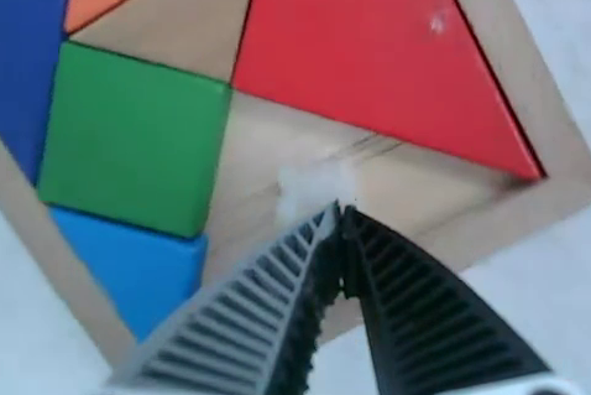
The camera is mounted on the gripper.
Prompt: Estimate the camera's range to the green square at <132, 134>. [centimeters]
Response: Approximately 11.5 centimeters.

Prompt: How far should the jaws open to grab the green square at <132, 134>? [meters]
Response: Approximately 0.034 meters.

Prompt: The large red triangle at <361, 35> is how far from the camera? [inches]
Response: Approximately 4.3 inches.

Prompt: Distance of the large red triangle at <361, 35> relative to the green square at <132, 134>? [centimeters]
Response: Approximately 5.1 centimeters.

